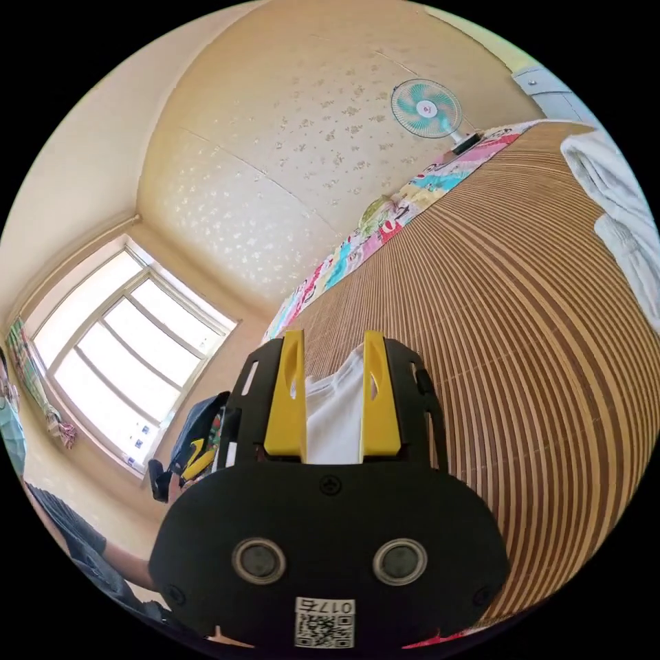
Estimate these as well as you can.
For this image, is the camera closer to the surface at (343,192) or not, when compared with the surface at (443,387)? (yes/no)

No

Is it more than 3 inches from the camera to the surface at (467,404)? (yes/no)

Yes

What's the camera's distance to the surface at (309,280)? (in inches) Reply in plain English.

The camera is separated from the surface at (309,280) by 60 inches.

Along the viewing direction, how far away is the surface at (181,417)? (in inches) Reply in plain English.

The depth of the surface at (181,417) is 49 inches.

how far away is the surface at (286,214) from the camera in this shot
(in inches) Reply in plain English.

Looking through the camera, the surface at (286,214) is about 53 inches away.

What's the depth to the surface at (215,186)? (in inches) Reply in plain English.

By my estimate, the surface at (215,186) is 47 inches from the camera.

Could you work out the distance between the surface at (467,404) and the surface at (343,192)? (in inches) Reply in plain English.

The estimated distance from the surface at (343,192) to the surface at (467,404) is 58 inches.

